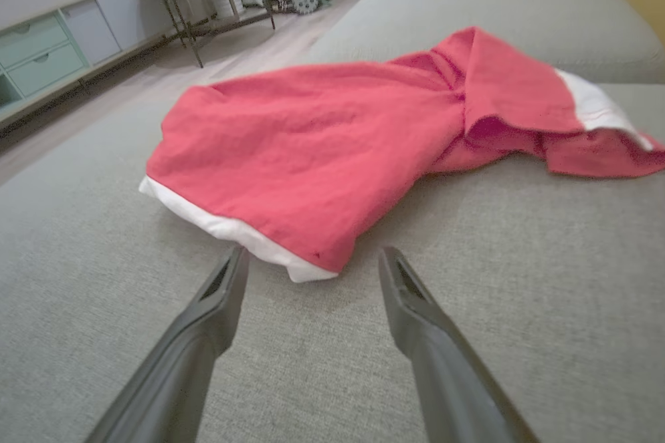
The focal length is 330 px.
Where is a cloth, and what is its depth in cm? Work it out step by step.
Location: (298, 148)
Endpoints: (164, 203), (616, 106)
Size in the image = √((616 − 164)² + (203 − 106)²) = 462 px
Physical size ≈ 27.2 cm
Depth = focal length × physical size / size in the image = 330 × 27.2 / 462 = 19.4 cm
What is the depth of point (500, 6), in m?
0.521
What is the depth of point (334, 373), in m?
0.145
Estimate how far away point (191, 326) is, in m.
0.080
